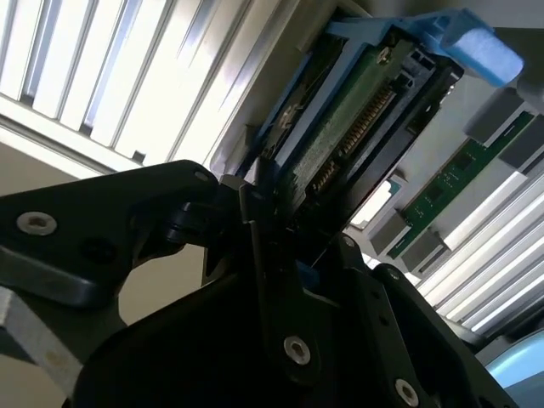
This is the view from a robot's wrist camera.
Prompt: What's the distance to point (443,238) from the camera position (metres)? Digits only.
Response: 0.286

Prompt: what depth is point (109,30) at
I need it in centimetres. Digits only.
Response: 20.8

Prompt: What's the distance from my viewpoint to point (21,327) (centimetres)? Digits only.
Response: 6.2

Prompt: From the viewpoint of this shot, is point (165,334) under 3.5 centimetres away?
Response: nope

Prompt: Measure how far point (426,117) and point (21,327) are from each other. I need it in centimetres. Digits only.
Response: 11.4

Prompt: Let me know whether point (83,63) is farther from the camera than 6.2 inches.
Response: yep

